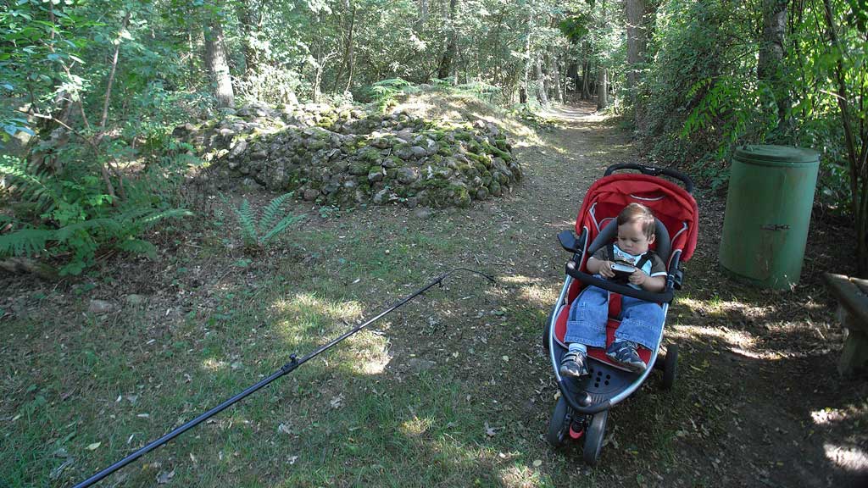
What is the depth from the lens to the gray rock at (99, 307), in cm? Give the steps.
Opposite edges: (88, 307), (115, 307)
True size parallel to the image plane ≈ 24.6 cm
Size in pixels = 115 - 88 = 27 px
Focal length ≈ 450 px
Distance from the camera = focal length * true size / size in pixels = 450 * 24.6 / 27 = 410.0 cm
